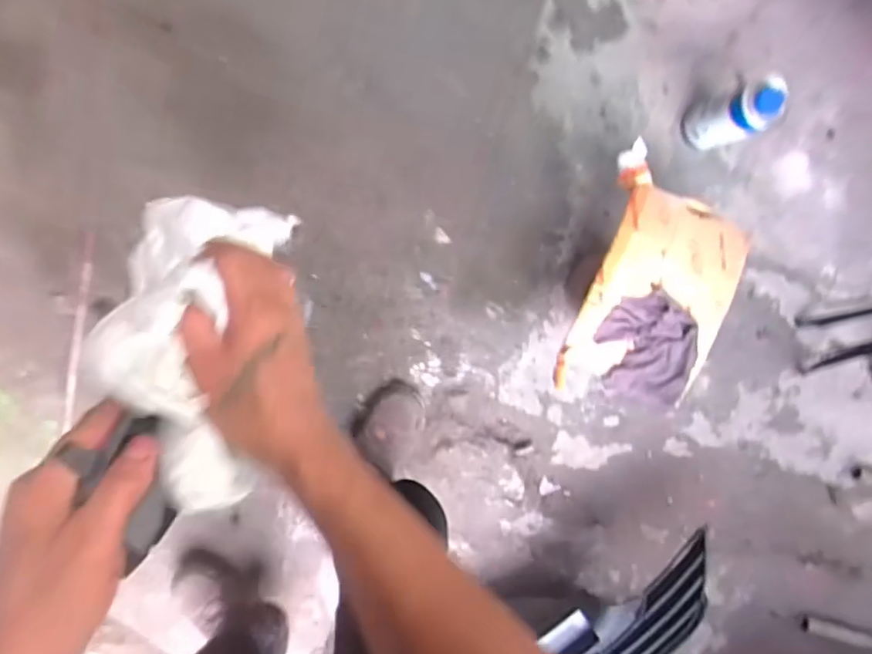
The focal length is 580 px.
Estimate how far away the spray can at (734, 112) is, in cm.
106.1
